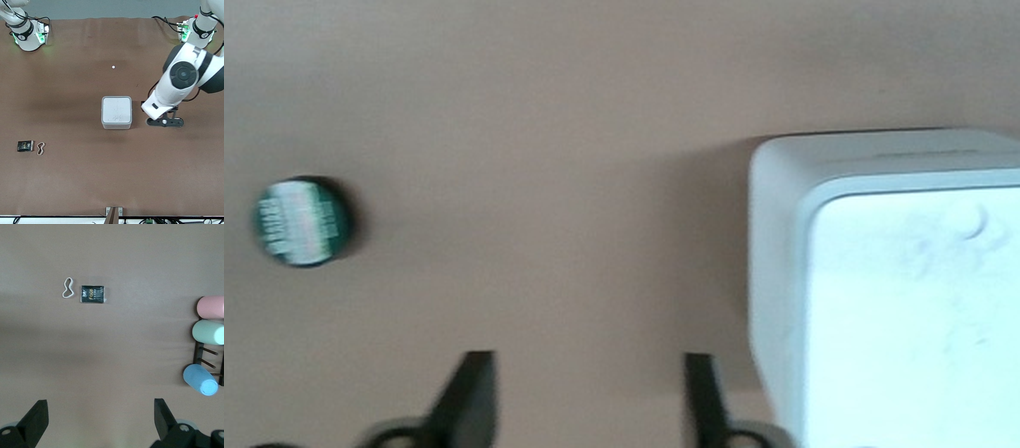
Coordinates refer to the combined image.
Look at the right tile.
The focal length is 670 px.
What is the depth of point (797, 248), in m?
0.271
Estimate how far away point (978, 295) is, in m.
0.273
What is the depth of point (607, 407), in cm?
42.3
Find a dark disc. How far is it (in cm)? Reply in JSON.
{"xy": [300, 221], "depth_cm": 37.4}
